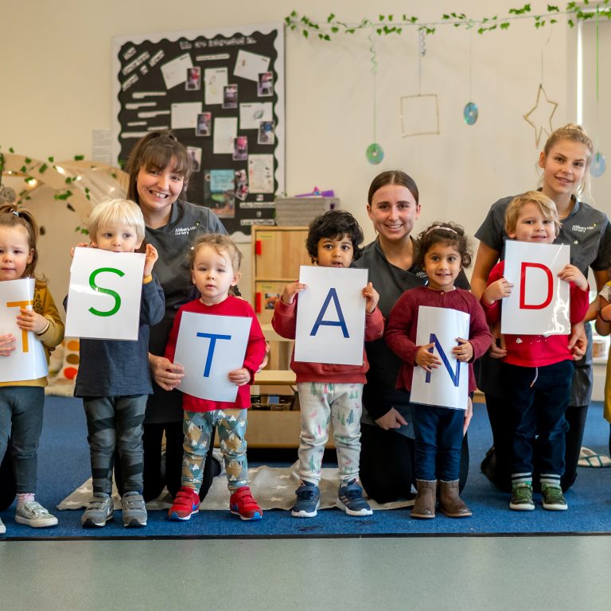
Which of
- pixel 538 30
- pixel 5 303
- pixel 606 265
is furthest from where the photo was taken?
pixel 538 30

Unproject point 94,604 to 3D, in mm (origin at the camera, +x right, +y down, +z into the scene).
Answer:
(-483, 683, 1745)

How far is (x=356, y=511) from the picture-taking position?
2.41m

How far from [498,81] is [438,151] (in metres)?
0.58

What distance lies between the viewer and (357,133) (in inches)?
206

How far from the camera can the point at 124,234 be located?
225 centimetres

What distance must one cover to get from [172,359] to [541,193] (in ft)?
4.34

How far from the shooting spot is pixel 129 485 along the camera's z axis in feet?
7.55

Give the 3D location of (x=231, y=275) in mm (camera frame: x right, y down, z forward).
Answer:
(-228, -93, 2367)

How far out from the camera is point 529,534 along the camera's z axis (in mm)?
2213

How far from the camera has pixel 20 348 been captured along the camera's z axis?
227 centimetres

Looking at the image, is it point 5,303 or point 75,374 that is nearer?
point 5,303

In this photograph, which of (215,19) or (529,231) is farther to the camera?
(215,19)

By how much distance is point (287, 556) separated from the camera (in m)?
2.04

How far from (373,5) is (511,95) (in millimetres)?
1105

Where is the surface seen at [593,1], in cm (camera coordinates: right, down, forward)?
(182, -191, 480)

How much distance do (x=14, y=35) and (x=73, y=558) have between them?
4861mm

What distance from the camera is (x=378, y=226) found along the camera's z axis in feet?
8.55

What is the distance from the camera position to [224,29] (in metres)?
5.34

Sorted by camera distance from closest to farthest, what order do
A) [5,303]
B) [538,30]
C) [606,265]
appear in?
[5,303] → [606,265] → [538,30]

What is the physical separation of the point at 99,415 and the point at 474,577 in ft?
3.75

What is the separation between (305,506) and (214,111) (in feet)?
12.1

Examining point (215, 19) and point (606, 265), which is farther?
point (215, 19)
